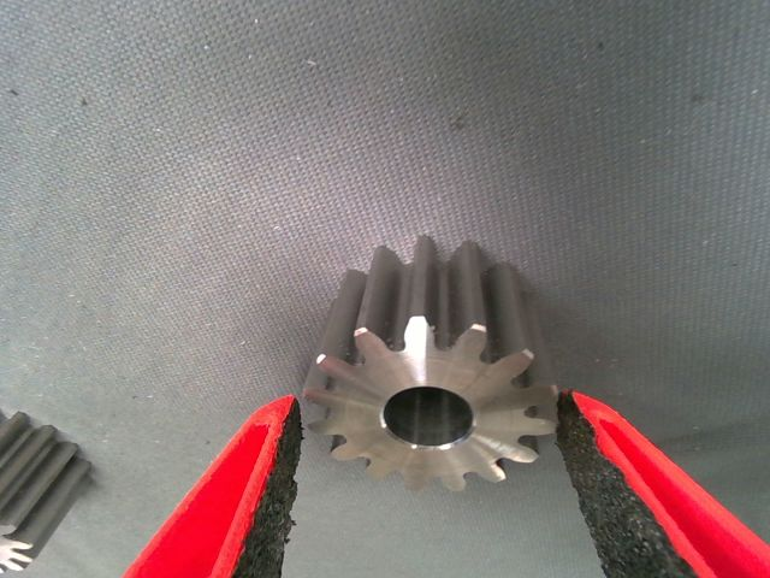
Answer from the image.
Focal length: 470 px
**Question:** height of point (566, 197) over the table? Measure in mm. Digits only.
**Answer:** 0

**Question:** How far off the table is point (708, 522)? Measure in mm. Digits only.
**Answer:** 35

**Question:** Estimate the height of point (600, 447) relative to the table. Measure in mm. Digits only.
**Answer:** 15

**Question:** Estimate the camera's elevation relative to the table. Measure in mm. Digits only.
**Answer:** 74

